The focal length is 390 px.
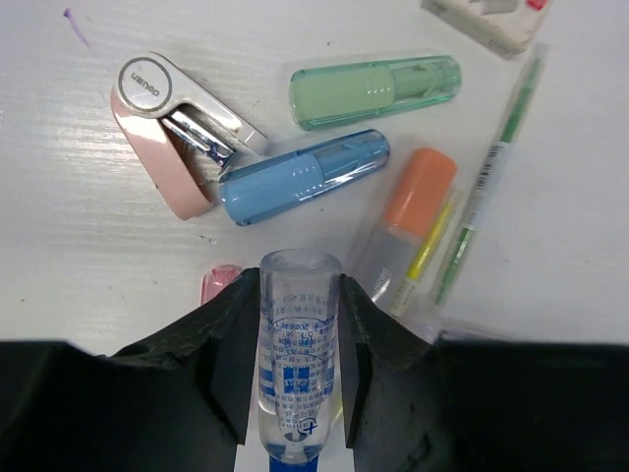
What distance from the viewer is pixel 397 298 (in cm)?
20.8

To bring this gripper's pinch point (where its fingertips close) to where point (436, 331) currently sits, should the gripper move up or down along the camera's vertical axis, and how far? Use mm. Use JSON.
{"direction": "down", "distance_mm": 36}

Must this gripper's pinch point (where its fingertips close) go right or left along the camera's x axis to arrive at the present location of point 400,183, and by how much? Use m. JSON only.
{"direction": "right", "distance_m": 0.049}

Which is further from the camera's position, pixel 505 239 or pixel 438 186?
pixel 505 239

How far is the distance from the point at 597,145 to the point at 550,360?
0.235m

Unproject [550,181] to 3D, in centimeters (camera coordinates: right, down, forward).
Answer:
(13.2, -3.2, 21.3)

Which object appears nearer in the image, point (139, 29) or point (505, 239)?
point (139, 29)

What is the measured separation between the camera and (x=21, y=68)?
17.0 cm

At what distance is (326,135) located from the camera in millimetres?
193

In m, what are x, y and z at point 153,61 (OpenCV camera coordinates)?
(-0.064, -0.071, 0.153)

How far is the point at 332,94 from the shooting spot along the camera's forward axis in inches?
7.02

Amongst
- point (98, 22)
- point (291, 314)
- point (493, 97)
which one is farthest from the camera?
point (493, 97)

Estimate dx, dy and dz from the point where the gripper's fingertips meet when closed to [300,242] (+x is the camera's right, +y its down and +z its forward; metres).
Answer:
(-0.001, -0.015, 0.052)

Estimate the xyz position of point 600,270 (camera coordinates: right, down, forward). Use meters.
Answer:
(0.170, 0.019, 0.227)

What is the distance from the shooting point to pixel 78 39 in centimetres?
17.1

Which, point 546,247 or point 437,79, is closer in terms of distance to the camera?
point 437,79

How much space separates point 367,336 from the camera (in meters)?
0.085

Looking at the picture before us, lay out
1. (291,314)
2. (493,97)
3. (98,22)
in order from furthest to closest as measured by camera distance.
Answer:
1. (493,97)
2. (98,22)
3. (291,314)

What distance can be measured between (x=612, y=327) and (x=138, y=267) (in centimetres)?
27.9

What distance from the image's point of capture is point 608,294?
0.758ft

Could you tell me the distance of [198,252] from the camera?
195 mm

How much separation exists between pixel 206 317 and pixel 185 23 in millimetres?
146

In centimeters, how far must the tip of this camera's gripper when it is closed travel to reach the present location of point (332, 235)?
5.8

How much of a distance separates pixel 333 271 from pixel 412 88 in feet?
0.338

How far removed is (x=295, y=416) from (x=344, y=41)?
0.169 metres

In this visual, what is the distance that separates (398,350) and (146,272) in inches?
6.10

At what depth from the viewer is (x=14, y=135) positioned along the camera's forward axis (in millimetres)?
174
